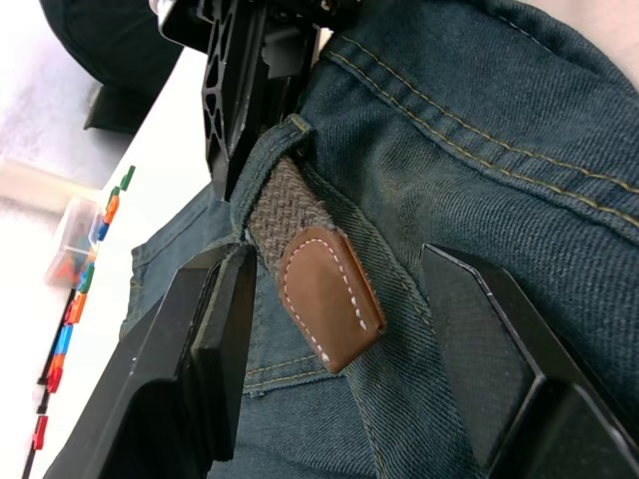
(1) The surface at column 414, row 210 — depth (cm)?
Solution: 11.5 cm
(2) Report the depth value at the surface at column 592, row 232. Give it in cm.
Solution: 7.4 cm
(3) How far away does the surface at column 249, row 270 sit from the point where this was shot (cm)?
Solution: 8.5 cm
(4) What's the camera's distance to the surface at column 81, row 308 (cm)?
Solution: 55.3 cm
